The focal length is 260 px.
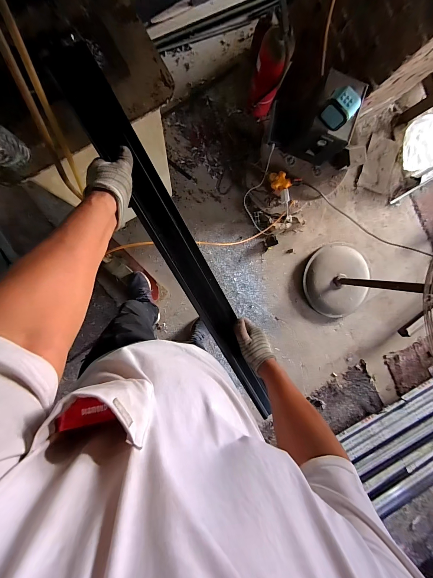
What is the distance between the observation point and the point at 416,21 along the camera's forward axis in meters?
0.726

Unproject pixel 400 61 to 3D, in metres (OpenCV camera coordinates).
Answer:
(0.582, -0.718, 0.815)

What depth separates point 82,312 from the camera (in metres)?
0.313

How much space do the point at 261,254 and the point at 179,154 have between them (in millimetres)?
682

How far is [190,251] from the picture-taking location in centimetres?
52.8

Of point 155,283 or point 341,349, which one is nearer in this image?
point 155,283

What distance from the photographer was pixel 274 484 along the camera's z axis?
226 millimetres

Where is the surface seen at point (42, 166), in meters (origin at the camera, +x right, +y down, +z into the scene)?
(-0.350, -0.246, 0.519)

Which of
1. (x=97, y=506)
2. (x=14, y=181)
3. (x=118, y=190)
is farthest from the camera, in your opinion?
(x=14, y=181)

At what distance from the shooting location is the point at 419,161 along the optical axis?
1462 mm

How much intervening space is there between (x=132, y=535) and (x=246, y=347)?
0.458 meters

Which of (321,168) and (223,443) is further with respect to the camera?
(321,168)

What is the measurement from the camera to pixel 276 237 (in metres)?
1.412

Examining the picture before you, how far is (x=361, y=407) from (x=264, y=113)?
5.867 feet

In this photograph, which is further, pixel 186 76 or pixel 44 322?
pixel 186 76

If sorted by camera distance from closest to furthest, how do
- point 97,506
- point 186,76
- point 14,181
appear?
1. point 97,506
2. point 14,181
3. point 186,76

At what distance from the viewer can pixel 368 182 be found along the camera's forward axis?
148.8 centimetres

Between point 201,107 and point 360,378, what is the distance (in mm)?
1803

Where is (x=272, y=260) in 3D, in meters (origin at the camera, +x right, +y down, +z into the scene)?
(0.316, -0.160, 1.446)

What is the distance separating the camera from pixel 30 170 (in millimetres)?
516

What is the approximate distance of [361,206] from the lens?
151.1cm

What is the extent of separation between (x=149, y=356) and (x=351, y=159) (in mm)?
1084

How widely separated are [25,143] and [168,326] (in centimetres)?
102.1
